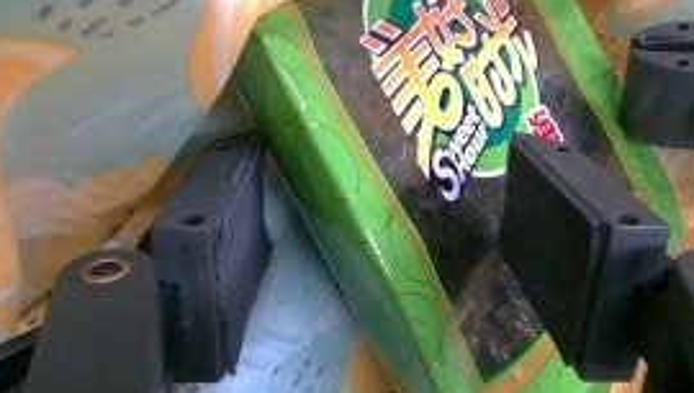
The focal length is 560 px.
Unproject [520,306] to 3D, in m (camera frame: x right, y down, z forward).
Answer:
(0.032, 0.020, 0.103)

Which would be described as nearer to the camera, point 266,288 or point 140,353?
point 140,353

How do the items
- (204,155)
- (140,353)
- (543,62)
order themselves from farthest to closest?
(543,62)
(204,155)
(140,353)

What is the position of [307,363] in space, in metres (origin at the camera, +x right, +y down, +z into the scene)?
(-0.007, 0.030, 0.101)

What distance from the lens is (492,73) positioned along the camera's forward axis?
120mm

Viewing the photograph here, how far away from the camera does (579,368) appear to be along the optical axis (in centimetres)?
7.5

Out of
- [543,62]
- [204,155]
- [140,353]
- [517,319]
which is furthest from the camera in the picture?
[543,62]

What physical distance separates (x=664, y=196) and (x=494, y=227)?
0.240 feet

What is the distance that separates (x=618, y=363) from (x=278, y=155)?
0.190 feet

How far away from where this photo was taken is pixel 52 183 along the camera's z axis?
0.231ft

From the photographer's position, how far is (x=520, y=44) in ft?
0.419

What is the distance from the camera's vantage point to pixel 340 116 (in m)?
0.094

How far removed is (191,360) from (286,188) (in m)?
0.040

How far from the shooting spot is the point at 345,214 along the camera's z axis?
9.0 centimetres

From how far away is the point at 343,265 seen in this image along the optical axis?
0.096 metres

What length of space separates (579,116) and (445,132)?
45 millimetres

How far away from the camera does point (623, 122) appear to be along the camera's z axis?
0.142 metres

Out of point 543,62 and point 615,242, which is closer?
point 615,242

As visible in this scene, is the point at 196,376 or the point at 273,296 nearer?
the point at 196,376

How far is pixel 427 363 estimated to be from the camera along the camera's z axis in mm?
91

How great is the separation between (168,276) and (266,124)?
33 mm

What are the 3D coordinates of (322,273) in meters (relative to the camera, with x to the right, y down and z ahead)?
(-0.005, 0.014, 0.106)

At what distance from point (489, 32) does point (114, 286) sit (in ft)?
0.314
